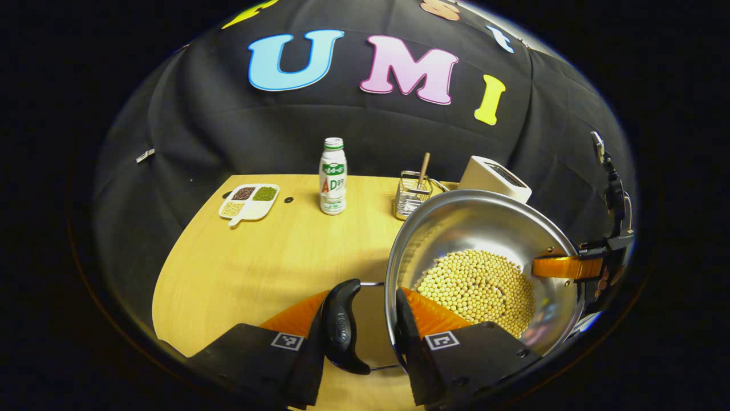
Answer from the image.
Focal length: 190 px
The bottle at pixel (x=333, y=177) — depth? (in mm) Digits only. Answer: 382
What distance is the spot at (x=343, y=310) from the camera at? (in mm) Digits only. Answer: 104
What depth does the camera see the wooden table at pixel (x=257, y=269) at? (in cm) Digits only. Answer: 29.6
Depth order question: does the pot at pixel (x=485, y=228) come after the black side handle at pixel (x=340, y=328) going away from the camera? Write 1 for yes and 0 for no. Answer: 1
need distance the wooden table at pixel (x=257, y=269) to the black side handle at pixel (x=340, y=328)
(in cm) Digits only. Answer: 29.0
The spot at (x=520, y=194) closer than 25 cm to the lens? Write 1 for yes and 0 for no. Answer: 0
